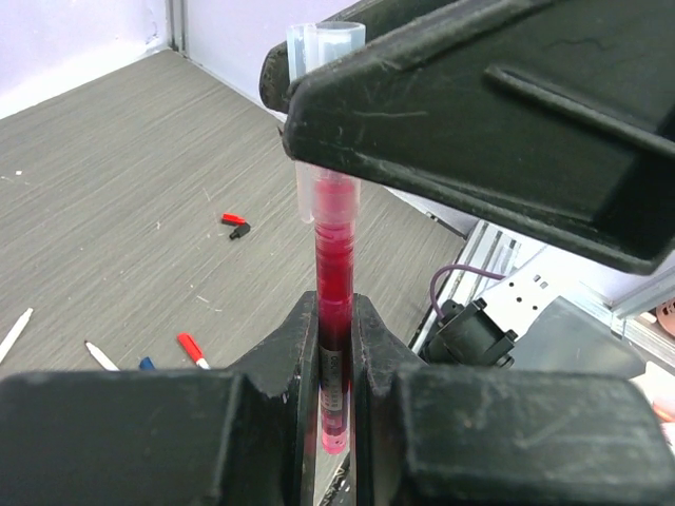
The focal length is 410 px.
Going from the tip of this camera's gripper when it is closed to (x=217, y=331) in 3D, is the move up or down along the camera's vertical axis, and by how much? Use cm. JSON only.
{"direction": "down", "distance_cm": 8.2}

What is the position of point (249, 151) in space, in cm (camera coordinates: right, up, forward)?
(-15.6, 18.3, 72.9)

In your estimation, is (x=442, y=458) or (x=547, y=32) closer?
(x=442, y=458)

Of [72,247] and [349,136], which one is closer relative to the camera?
[349,136]

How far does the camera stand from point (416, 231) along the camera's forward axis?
2.389 feet

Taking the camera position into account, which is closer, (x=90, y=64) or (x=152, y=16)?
(x=90, y=64)

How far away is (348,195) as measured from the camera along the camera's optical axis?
0.300ft

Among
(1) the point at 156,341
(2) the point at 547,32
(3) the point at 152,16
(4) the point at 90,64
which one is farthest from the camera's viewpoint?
(3) the point at 152,16

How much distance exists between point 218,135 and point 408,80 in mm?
722

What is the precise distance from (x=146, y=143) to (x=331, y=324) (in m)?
0.677

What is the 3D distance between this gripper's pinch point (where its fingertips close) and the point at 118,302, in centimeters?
46.6

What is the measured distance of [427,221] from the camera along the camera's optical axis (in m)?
0.748

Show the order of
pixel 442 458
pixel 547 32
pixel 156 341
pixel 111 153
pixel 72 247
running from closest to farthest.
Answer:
pixel 442 458
pixel 547 32
pixel 156 341
pixel 72 247
pixel 111 153

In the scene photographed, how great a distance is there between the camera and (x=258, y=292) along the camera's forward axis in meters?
0.582

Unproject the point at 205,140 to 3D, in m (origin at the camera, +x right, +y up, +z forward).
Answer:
(-0.230, 0.198, 0.716)

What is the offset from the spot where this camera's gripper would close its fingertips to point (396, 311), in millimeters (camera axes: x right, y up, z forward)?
(90, -68, 474)

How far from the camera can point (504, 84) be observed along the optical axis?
73 millimetres

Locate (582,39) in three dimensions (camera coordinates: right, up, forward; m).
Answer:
(0.043, 0.038, 0.071)

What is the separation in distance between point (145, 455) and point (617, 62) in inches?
3.68

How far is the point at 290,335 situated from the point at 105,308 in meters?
0.499

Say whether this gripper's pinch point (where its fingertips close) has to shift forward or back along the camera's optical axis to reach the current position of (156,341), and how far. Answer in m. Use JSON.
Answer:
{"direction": "forward", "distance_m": 0.358}

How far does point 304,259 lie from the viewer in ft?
2.073

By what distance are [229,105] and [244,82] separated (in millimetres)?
101

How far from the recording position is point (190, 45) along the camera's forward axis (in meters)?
0.869

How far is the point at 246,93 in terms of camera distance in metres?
0.821

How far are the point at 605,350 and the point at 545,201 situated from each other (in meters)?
0.746

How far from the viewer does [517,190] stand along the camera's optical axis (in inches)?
3.34
